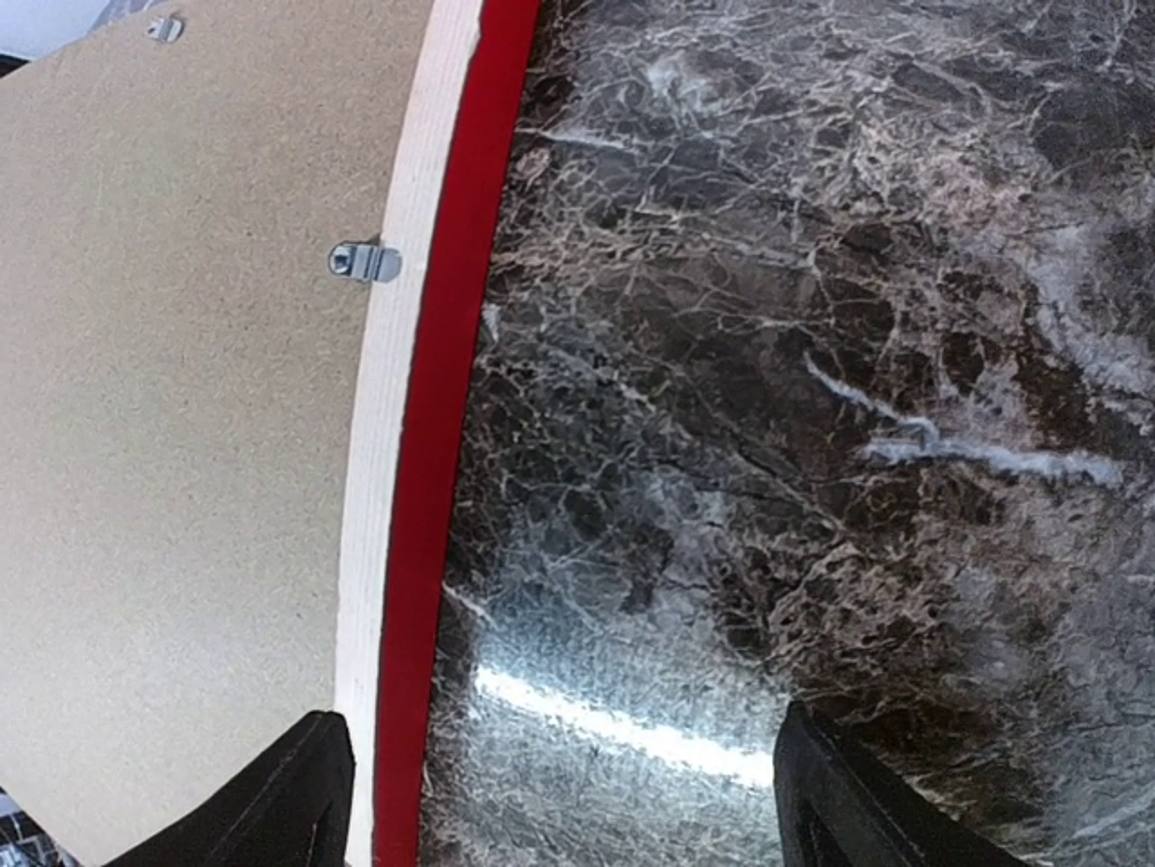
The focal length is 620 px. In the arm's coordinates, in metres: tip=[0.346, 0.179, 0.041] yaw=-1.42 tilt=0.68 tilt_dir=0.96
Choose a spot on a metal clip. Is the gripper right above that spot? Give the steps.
Metal clip: at (374, 262)
Going straight down, the gripper lands at: (639, 686)
Offset right in the picture ≈ -0.051 m
Offset up in the picture ≈ 0.089 m
Picture right, in the arm's axes = (cos(yaw), sin(yaw)) = (cos(-1.42), sin(-1.42)) = (0.150, -0.989)
Picture up, in the arm's axes = (-sin(yaw), cos(yaw)) = (0.989, 0.150)
Move = offset right × picture right + offset up × picture up = -0.051 × (0.150, -0.989) + 0.089 × (0.989, 0.150) = (0.080, 0.064) m
Target = tip + move = (0.346, 0.179) + (0.080, 0.064) = (0.426, 0.243) m
Length of the move = √(0.080² + 0.064²) = 0.102 m
Lined up (within 0.02 m)? 0.102 ≥ 0.02, so no
